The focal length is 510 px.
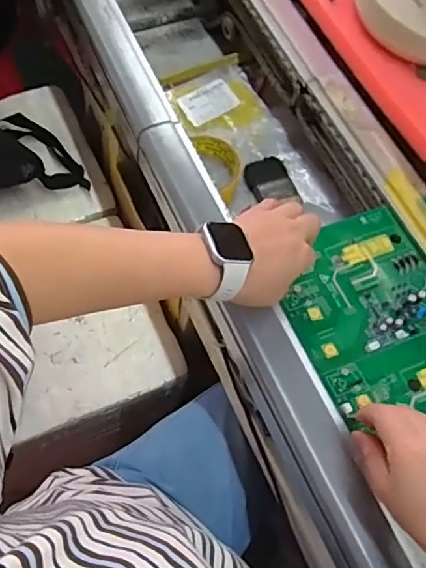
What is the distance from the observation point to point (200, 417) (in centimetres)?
60.4

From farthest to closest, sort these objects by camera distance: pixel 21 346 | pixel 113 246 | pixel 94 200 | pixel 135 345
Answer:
pixel 94 200, pixel 135 345, pixel 113 246, pixel 21 346

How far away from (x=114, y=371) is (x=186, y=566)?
41.1cm

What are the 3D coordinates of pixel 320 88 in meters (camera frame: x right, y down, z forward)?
(0.117, -0.222, 0.632)

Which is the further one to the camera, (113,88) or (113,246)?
(113,88)

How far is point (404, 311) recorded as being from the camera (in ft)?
1.699

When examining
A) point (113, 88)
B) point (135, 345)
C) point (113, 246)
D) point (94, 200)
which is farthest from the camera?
point (94, 200)

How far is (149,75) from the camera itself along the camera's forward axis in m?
0.605

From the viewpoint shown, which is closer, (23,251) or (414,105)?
(23,251)

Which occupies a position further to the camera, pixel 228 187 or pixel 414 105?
pixel 228 187

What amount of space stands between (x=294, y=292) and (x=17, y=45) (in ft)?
2.506

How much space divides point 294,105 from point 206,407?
38.3 centimetres

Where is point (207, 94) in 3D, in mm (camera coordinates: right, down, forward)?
(-13, -253, 716)

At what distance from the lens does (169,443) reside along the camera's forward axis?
0.568 meters

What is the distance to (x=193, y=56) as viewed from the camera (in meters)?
0.789

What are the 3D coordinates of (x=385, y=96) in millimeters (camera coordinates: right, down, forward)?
(180, -199, 602)

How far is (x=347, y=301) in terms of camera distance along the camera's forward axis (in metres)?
0.518

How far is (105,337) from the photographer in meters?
0.694

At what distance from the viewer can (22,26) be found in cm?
93.3

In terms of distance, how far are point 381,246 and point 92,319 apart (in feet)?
1.250

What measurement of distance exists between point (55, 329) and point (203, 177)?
301mm

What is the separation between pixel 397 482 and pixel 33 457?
1.645 feet

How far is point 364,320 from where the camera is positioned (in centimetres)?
51.3
